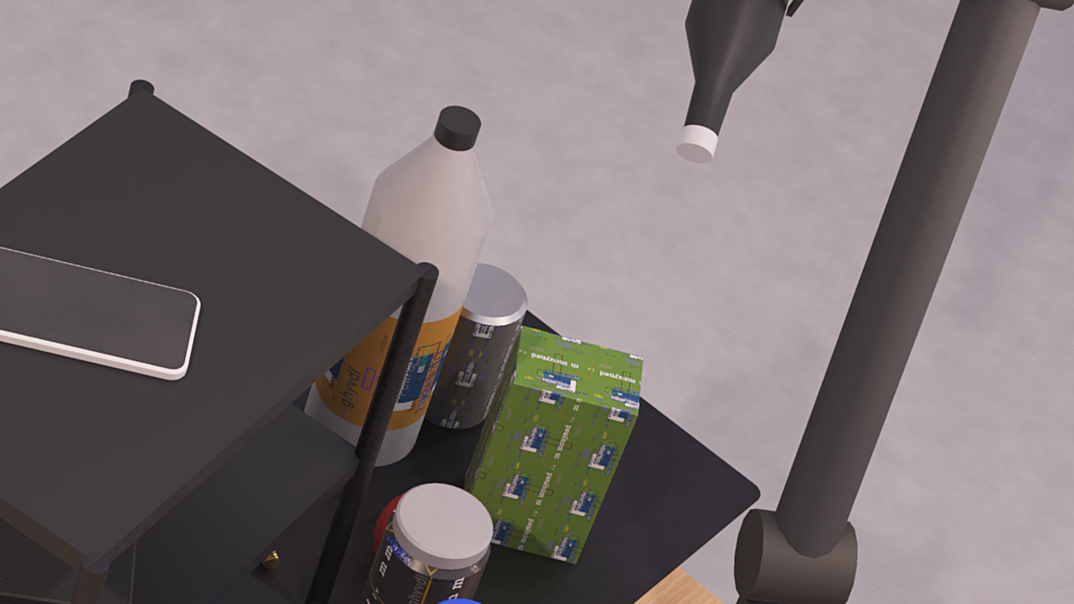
The jar at (430, 548) appears at a camera distance of 2.00 m.
Depth-wise, of point (732, 599) and the bottle at (422, 226), the nearer is the bottle at (422, 226).
The camera is separated from the can at (478, 349) by 2.23 m.
The direct distance between the jar at (430, 548) and the bottle at (422, 226) works out to 0.23 m.
Along the optical axis, point (729, 572) lies beyond point (502, 514) by 1.37 m.
